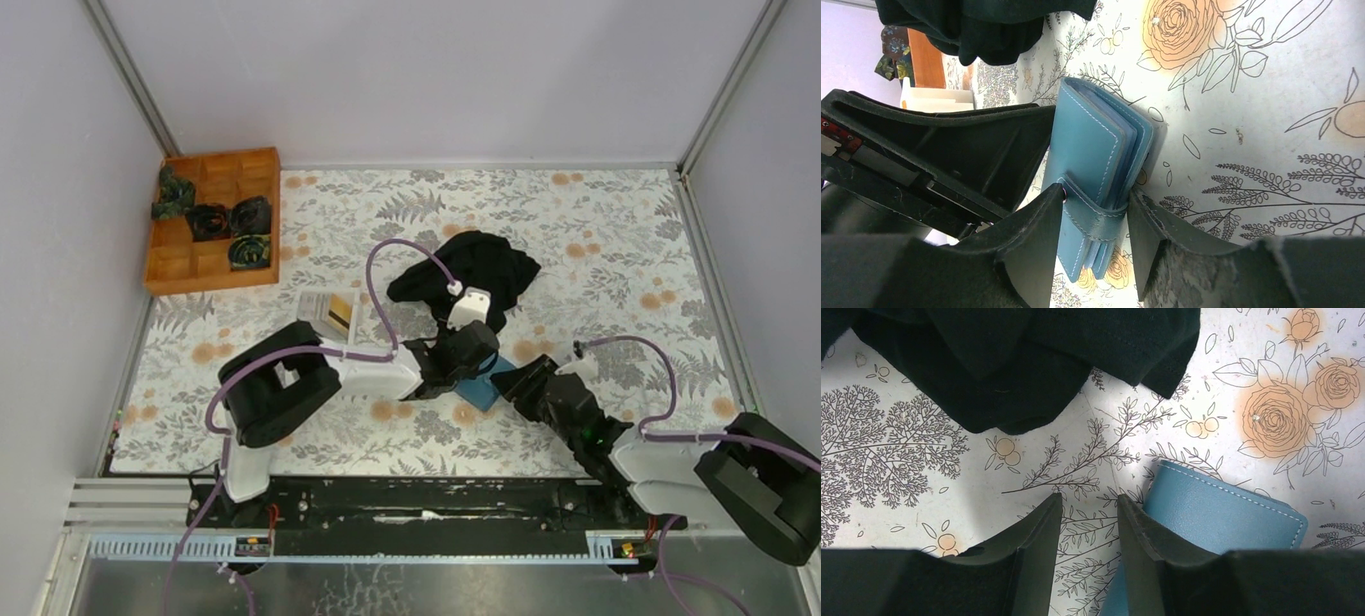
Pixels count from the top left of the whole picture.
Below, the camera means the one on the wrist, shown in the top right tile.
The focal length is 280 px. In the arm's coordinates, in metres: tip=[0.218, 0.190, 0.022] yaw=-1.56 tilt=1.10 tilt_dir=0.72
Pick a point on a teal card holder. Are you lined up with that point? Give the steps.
Teal card holder: at (1097, 154)
Going straight down, the gripper lands at: (1094, 190)
Gap right in the picture ≈ 0.011 m
Gap up in the picture ≈ 0.022 m
Picture right, in the arm's axes = (cos(yaw), sin(yaw)) = (cos(-1.56), sin(-1.56)) = (0.011, -1.000)
Picture up, in the arm's axes = (-sin(yaw), cos(yaw)) = (1.000, 0.011)
Move = gap right × picture right + gap up × picture up = 0.011 × (0.011, -1.000) + 0.022 × (1.000, 0.011) = (0.022, -0.011) m
Target = tip + move = (0.218, 0.190) + (0.022, -0.011) = (0.240, 0.179) m
Distance to move = √(0.022² + (-0.011)²) = 0.025 m
Lined up (within 0.02 m)? 0.025 ≥ 0.02, so no
